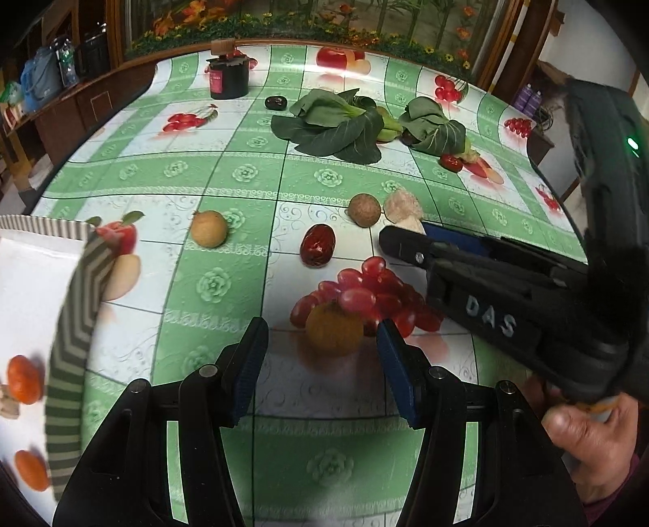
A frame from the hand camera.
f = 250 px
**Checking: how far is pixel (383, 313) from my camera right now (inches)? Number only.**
6

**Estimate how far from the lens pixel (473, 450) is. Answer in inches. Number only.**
4

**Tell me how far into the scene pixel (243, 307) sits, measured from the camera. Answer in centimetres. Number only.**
13

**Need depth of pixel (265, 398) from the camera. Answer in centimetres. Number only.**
11

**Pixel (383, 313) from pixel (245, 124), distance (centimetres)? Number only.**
24

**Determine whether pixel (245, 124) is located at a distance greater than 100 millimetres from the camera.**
yes

